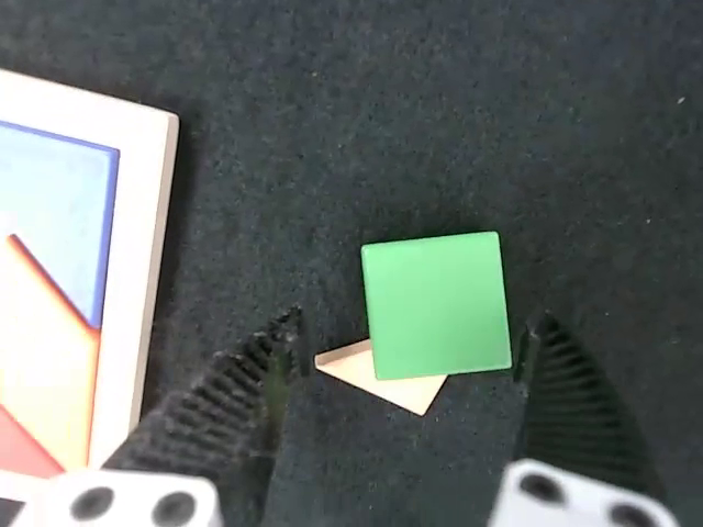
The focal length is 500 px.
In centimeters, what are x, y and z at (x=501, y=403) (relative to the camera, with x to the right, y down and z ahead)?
(4.7, 4.4, 14.9)

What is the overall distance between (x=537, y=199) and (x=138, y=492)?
111 mm

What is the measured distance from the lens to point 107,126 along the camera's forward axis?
121mm

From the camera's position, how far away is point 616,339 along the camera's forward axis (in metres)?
0.145

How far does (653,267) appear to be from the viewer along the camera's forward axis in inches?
5.46

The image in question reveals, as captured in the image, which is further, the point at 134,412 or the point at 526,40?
the point at 134,412

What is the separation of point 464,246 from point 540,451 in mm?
48

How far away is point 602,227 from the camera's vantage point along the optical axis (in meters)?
0.135

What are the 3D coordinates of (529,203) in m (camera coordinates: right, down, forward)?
(0.049, -0.014, 0.132)

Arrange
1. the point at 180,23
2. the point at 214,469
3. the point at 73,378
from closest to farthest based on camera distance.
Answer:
1. the point at 214,469
2. the point at 180,23
3. the point at 73,378

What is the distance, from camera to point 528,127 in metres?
0.127

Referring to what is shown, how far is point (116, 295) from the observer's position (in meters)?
0.132

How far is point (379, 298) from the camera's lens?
0.120 metres

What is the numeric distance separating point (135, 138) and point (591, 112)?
113 millimetres

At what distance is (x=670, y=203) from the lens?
13.4 cm

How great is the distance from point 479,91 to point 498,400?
8.8cm

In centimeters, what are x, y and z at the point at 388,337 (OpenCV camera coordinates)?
(1.0, 2.0, 12.1)

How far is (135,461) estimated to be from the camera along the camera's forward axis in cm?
8.1

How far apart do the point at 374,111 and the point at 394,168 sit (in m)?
0.015

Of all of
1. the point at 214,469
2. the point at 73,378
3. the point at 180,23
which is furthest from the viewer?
the point at 73,378

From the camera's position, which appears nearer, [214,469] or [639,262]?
[214,469]

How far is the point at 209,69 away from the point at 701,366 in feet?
0.528

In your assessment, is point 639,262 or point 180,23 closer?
point 180,23
